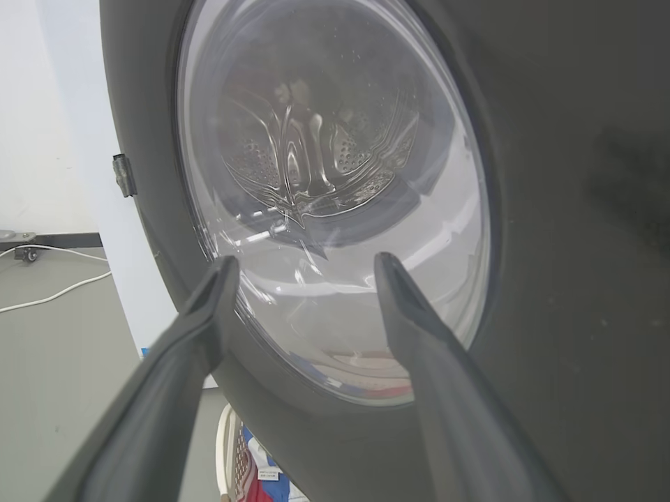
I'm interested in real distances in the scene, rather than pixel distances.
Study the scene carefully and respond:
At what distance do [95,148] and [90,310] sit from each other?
60.8cm

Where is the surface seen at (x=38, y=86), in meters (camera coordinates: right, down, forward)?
(-0.736, -0.408, 0.779)

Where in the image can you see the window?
[332, 174]

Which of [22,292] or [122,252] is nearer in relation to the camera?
[122,252]

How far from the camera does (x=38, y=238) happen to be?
98.4 centimetres

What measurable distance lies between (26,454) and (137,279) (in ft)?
1.236

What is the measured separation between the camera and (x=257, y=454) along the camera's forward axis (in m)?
0.436

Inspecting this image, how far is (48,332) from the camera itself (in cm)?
74.6

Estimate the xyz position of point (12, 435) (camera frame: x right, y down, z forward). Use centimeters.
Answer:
(-55.5, 32.0, 54.8)

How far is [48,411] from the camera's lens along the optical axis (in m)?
0.592

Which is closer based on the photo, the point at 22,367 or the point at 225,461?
the point at 225,461

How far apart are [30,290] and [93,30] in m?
0.850

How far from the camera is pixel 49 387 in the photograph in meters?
0.631

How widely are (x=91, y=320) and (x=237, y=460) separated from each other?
0.581m

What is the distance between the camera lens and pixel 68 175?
2.982 feet

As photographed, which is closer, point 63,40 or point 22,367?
point 63,40

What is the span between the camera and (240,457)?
438 mm

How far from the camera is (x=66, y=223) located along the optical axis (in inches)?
38.83
